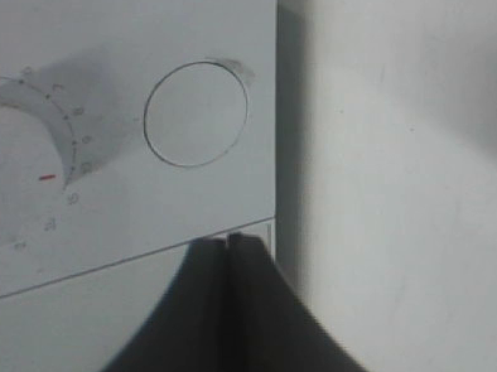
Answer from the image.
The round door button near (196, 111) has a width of 3.5 centimetres.
